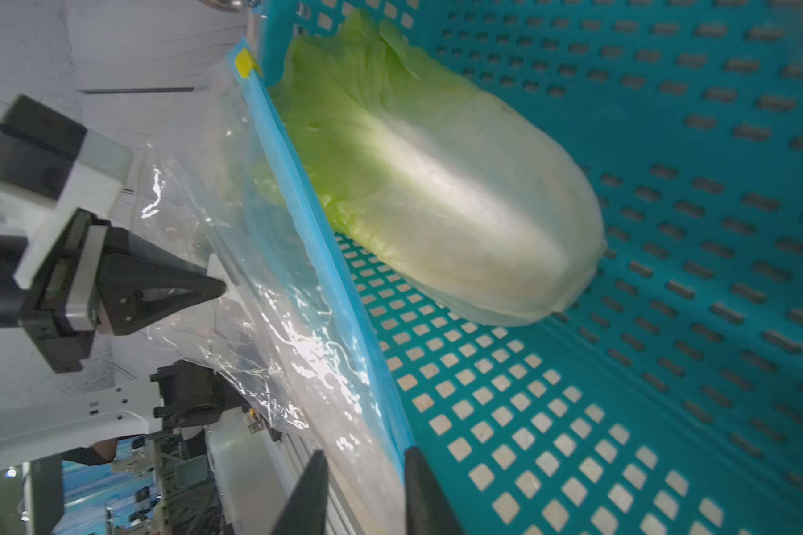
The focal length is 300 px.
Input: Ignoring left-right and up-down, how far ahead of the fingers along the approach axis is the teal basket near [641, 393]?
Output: 37 millimeters
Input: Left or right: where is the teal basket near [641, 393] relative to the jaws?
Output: Right
